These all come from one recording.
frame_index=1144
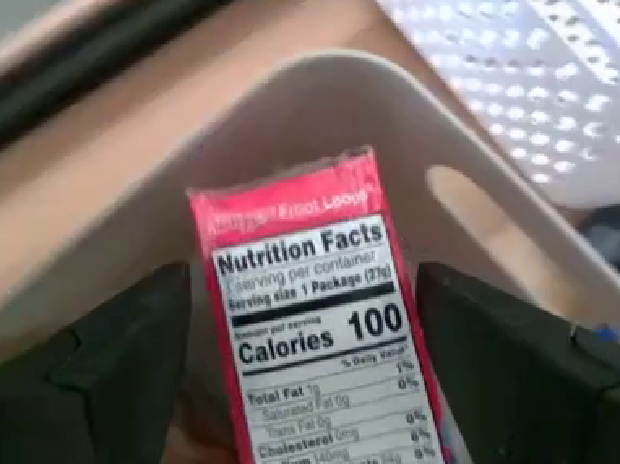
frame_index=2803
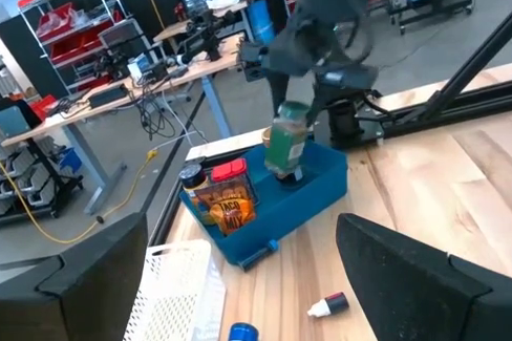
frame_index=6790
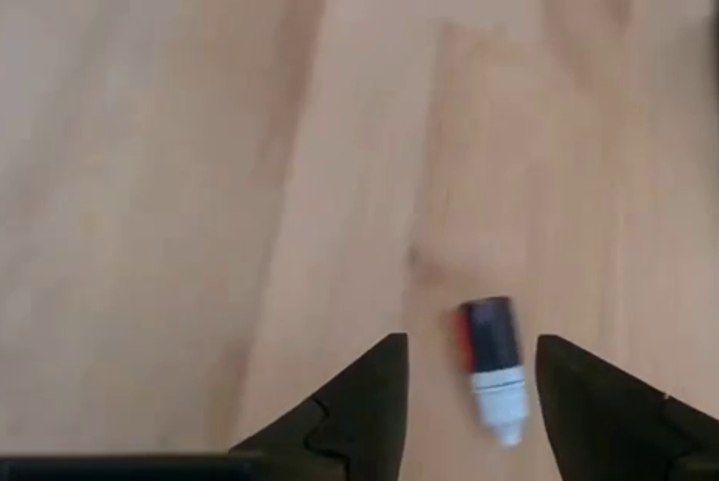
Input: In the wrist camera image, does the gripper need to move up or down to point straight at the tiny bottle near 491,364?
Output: down
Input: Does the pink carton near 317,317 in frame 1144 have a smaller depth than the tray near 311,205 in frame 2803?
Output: Yep.
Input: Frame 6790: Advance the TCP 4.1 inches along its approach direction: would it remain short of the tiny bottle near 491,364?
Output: Nope.
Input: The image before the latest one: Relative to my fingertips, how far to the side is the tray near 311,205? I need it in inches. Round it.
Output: right: 6
